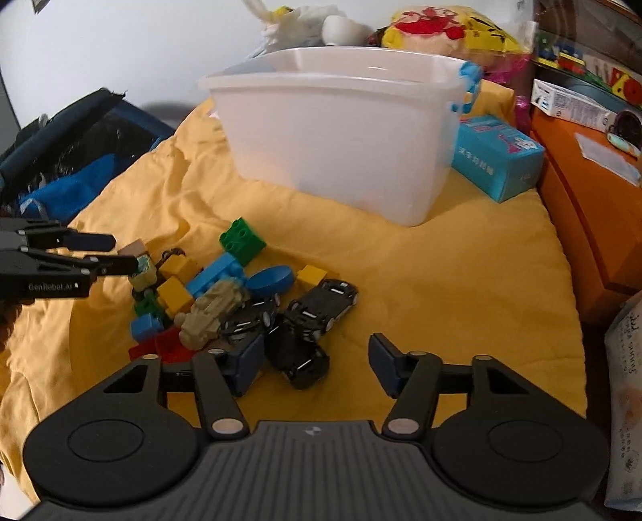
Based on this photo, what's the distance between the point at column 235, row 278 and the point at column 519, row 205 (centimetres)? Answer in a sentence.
A string stretched from the point at column 235, row 278 to the point at column 519, row 205 would measure 29.9 centimetres.

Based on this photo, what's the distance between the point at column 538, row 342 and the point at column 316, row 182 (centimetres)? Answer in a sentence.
A string stretched from the point at column 538, row 342 to the point at column 316, row 182 would measure 24.7 centimetres.

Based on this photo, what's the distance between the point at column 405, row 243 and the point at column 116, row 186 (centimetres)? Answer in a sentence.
A string stretched from the point at column 405, row 243 to the point at column 116, row 186 would measure 43.0 centimetres.

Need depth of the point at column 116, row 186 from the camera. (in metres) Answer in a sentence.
The point at column 116, row 186 is at a depth of 0.384 metres.

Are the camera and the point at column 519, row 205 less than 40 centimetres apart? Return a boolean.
true

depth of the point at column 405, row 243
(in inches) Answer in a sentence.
The point at column 405, row 243 sits 10.0 inches from the camera.

